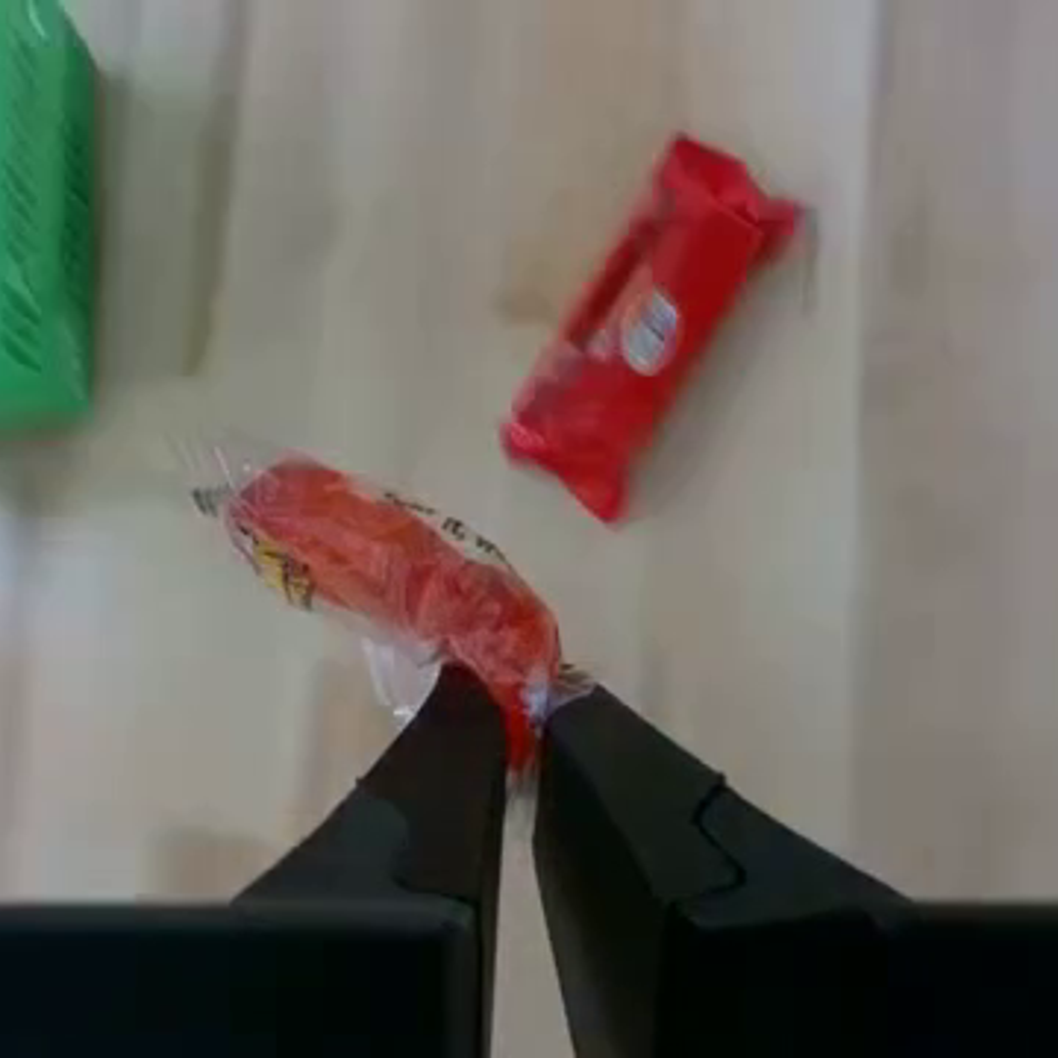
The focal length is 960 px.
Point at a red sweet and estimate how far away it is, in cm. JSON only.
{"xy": [706, 230], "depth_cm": 22.7}
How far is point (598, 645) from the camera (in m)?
0.231
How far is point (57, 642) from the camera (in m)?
0.286
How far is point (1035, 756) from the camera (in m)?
0.197
